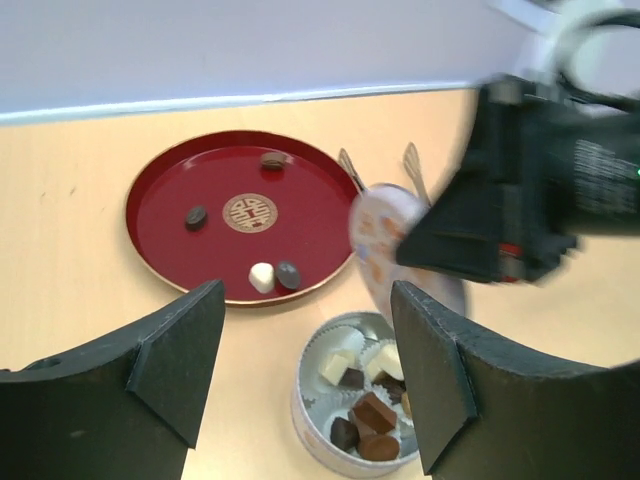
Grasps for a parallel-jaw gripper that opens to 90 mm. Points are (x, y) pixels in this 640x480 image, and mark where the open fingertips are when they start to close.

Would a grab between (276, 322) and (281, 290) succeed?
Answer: Yes

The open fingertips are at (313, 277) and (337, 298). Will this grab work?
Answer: Yes

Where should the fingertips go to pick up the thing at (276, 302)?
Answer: [[285, 286], [309, 317]]

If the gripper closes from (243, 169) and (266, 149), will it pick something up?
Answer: No

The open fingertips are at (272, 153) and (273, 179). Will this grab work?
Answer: Yes

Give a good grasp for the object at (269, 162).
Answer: [[256, 155], [291, 177]]

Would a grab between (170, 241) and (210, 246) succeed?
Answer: No

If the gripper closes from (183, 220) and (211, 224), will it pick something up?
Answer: Yes

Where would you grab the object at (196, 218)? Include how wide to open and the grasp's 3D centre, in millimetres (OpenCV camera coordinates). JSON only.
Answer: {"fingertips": [[180, 220], [215, 224]], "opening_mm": 44, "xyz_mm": [-158, -29, 494]}

